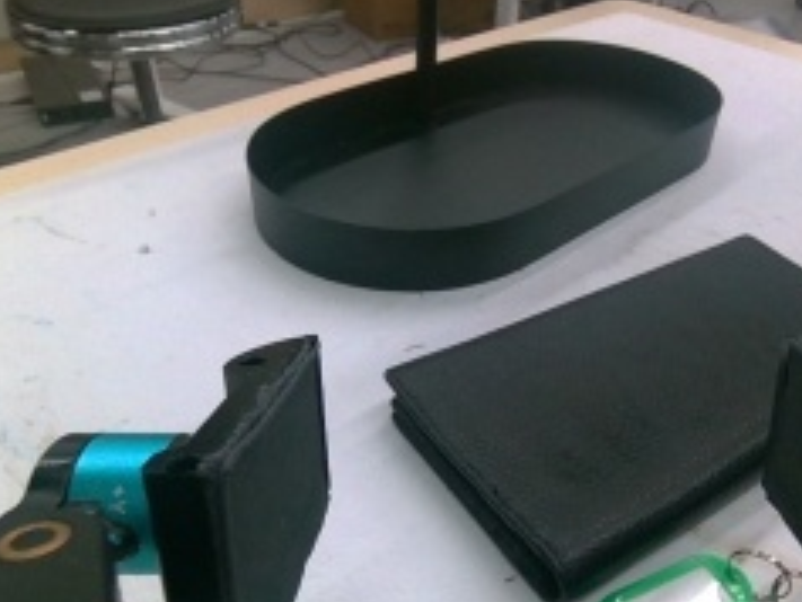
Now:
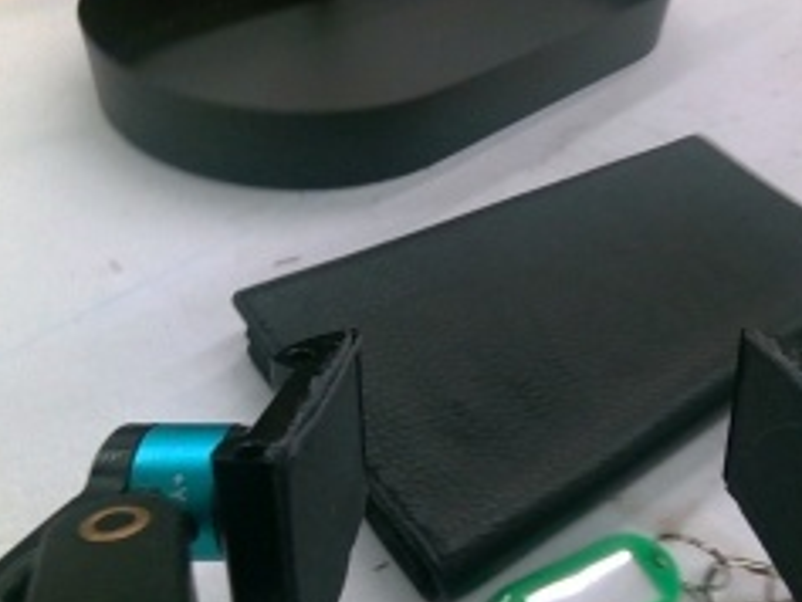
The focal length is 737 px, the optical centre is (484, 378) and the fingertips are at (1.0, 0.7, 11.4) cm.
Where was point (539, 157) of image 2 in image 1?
[613, 258]
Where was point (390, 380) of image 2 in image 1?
[511, 435]
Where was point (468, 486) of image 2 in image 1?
[579, 511]
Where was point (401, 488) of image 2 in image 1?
[526, 514]
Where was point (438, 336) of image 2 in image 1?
[545, 401]
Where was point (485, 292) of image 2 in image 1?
[580, 366]
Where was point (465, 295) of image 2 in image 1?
[564, 369]
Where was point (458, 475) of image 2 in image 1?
[571, 504]
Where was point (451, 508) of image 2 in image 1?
[568, 528]
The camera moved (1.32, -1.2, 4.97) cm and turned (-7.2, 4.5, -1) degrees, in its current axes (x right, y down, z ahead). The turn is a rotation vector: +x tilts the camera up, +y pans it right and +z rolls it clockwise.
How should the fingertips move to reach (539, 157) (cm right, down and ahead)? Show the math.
Match in image 1: (613, 258)
Lens distortion: small
Corrected for the turn = (613, 258) rotated by (7.2, -4.5, 1) degrees = (560, 164)
Parallax in x = 560 - 539 = 21 px
Pixels from centre = 560 - 484 = 76 px
Depth = (focal length * move right - pixels from centre * move ahead) / parallax = (737 * 1.32 - 76 * 4.97) / 21 = (972.84 - 377.72) / 21 = 595.12 / 21 = 28.3 cm
Right of the camera = (x - centre x) * depth / focal length = (539 - 484) * 28.3 / 737 = 2.1 cm
Down from the camera = (y - centre y) * depth / focal length = (157 - 378) * 28.3 / 737 = -8.5 cm
From the fingertips = (right, down, depth) - fingertips = (2.1, -8.5, 28.3) - (1.0, 0.7, 11.4) = (1.1, -9.2, 16.9) cm
Between the fingers? no
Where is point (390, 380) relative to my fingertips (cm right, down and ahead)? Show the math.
Match in image 1: (511, 435)
Lens distortion: small
Corrected for the turn = (511, 435) rotated by (7.2, -4.5, 1) degrees = (453, 342)
Parallax in x = 453 - 390 = 63 px
Pixels from centre = 453 - 484 = -31 px
Depth = (focal length * move right - pixels from centre * move ahead) / parallax = (737 * 1.32 - (-31) * 4.97) / 63 = (972.84 - (-154.07)) / 63 = 1126.91 / 63 = 17.9 cm
Right of the camera = (x - centre x) * depth / focal length = (390 - 484) * 17.9 / 737 = -2.3 cm
Down from the camera = (y - centre y) * depth / focal length = (380 - 378) * 17.9 / 737 = 0.0 cm
From the fingertips = (right, down, depth) - fingertips = (-2.3, 0.0, 17.9) - (1.0, 0.7, 11.4) = (-3.3, -0.7, 6.5) cm
Between the fingers? no
